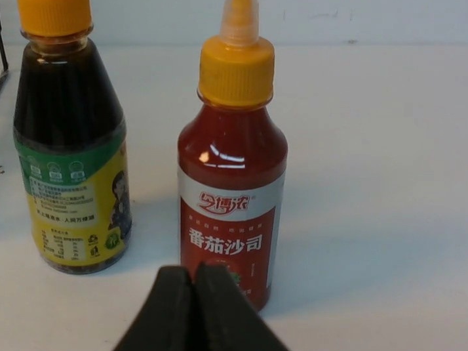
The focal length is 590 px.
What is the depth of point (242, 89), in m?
0.24
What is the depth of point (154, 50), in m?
0.60
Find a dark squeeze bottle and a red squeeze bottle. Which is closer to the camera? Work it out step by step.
Dark squeeze bottle: at (69, 132), depth ≈ 28.0 cm
Red squeeze bottle: at (233, 170), depth ≈ 25.1 cm
Depths: 25.1 < 28.0
Closer to the camera: red squeeze bottle
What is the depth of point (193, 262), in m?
0.30
